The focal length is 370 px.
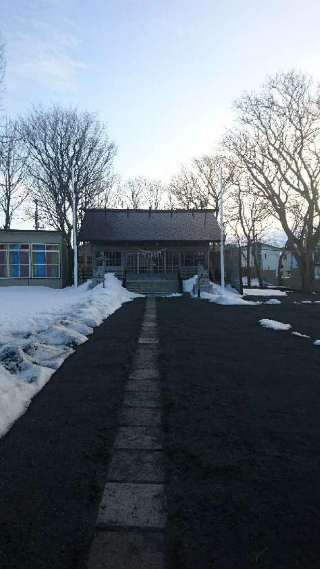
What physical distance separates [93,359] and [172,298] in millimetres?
15167

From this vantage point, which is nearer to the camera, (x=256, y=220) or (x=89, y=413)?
(x=89, y=413)

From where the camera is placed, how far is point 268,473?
2.22m

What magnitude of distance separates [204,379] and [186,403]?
0.86 metres

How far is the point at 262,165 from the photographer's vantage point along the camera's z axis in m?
28.1

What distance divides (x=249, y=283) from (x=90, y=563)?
4103 centimetres

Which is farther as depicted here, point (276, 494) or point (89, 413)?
point (89, 413)

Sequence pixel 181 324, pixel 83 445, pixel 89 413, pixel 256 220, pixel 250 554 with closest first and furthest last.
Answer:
pixel 250 554 < pixel 83 445 < pixel 89 413 < pixel 181 324 < pixel 256 220

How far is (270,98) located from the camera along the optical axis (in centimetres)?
2647

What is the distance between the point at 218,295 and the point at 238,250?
652cm

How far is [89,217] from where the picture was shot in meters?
30.3

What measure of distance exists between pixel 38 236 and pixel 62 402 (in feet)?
83.5

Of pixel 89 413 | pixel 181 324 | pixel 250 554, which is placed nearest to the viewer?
pixel 250 554

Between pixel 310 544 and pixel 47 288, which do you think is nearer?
pixel 310 544

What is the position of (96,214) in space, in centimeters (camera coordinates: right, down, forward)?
(-537, -588, 3079)

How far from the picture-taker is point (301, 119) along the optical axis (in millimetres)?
25975

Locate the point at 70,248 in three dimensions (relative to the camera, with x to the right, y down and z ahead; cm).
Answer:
(-789, -315, 3240)

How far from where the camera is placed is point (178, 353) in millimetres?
5776

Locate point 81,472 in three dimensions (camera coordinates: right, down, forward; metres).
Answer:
(-0.48, 1.15, 2.26)

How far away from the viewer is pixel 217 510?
1860mm

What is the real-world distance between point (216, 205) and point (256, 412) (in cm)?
4262

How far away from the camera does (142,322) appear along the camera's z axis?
9841 mm

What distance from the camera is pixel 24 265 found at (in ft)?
89.0
